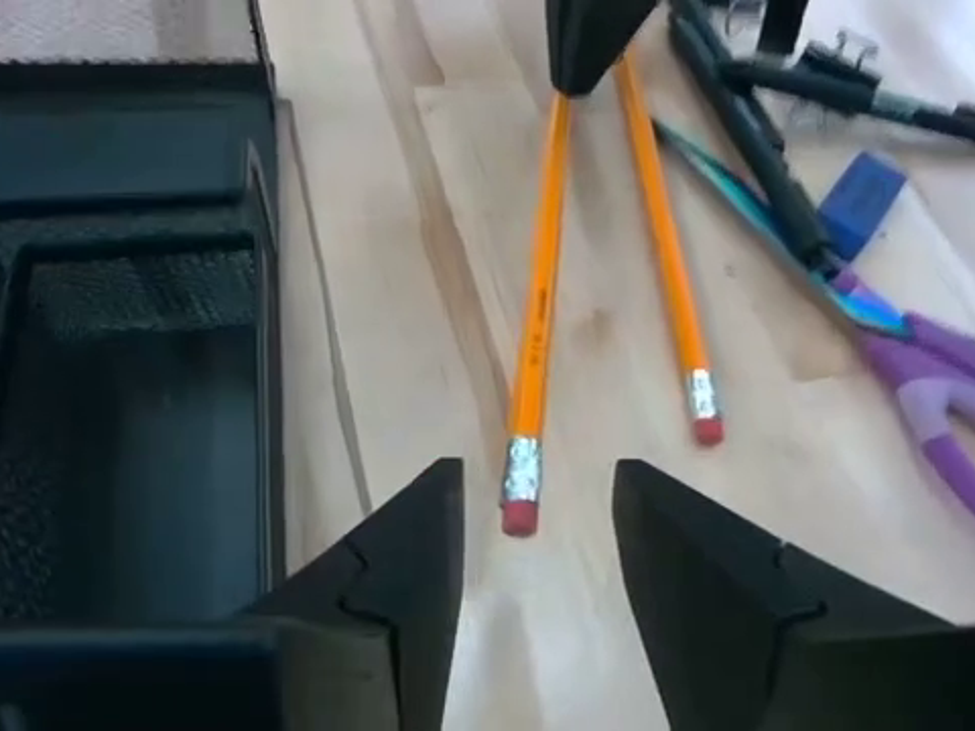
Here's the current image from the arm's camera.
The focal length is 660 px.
Query: To keep a napkin apart from the purple-handled scissors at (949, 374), which side of the photo, right or left, should it be placed on?
Result: Left
Query: Seen through the front of a slide of this image, which side holds the purple-handled scissors, right or left?
Result: Right
